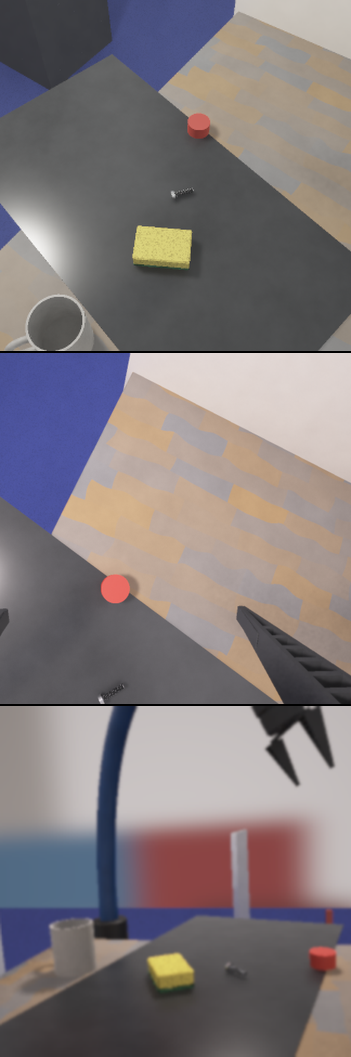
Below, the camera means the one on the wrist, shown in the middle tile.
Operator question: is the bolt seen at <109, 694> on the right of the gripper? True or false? false
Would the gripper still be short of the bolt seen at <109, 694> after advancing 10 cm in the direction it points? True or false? true
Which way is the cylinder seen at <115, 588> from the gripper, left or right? left
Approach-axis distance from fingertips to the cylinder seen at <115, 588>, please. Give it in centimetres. 25.9 cm
